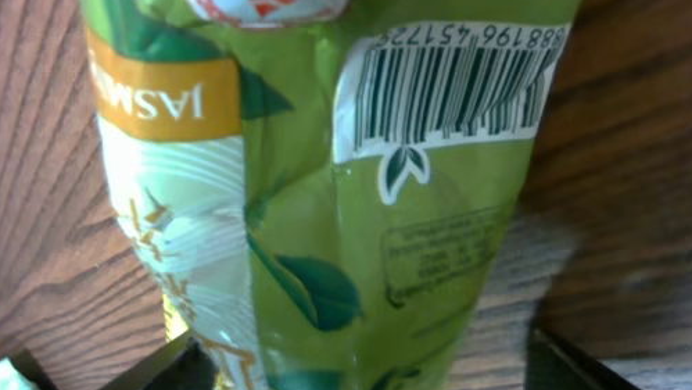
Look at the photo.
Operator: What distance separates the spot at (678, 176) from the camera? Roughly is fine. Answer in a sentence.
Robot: The spot at (678, 176) is at a depth of 0.07 m.
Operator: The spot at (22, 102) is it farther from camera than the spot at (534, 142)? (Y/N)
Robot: Y
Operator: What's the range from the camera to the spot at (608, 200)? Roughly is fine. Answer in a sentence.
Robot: The camera sees the spot at (608, 200) at a depth of 0.08 m.
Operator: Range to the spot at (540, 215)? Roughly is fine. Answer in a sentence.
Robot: The camera is separated from the spot at (540, 215) by 0.08 m.
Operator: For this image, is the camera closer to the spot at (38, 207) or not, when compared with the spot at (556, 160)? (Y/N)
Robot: N
